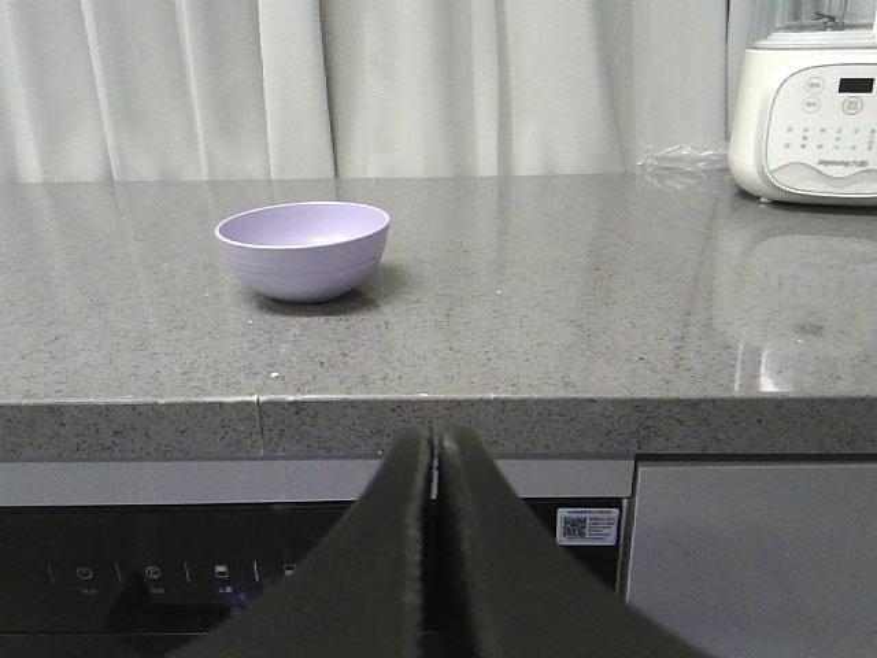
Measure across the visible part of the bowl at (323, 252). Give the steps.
Physical size ≈ 11.3 cm
Edges: (225, 252), (381, 252)
Apparent size = 381 - 225 = 156 px
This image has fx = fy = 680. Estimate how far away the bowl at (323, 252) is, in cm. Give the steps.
Distance from the camera = focal length × physical size / apparent size = 680 × 11.3 / 156 = 49.3 cm
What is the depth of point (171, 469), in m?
0.432
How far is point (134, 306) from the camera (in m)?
0.538
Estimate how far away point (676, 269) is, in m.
0.585
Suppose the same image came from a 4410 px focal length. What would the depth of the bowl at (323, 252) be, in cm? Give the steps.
Distance from the camera = focal length × physical size / apparent size = 4410 × 11.3 / 156 = 319.4 cm
